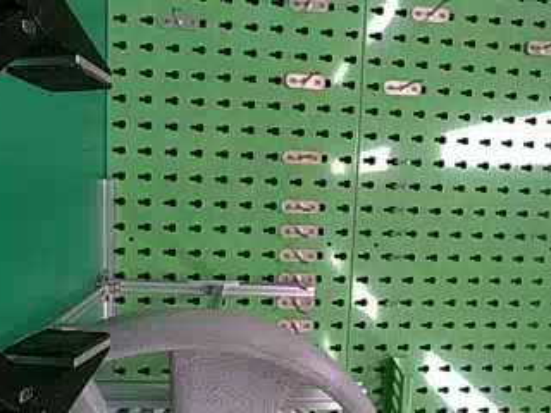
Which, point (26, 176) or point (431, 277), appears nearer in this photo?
point (26, 176)

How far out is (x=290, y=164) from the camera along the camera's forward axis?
75.0cm

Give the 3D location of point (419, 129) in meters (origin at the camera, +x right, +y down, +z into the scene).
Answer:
(0.298, -0.159, 0.763)

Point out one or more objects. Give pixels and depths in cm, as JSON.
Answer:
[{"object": "pegboard", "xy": [236, 190], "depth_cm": 74.8}]

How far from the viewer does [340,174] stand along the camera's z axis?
0.76 m

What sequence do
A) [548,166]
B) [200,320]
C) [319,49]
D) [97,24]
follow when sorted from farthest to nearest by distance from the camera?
[548,166], [319,49], [97,24], [200,320]

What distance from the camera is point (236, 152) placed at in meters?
0.74

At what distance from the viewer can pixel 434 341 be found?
2.632 feet

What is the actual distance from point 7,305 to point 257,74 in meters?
0.55

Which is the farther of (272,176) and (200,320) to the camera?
(272,176)

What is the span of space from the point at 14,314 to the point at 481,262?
0.84 meters

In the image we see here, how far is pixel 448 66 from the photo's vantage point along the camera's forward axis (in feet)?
2.50

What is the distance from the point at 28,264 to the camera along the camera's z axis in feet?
1.59

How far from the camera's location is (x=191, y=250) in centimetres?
75.1

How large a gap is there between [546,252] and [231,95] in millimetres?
760

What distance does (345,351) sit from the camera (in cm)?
79.0

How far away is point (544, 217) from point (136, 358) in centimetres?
92.3

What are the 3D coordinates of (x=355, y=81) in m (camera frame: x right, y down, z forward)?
(0.162, -0.252, 0.747)
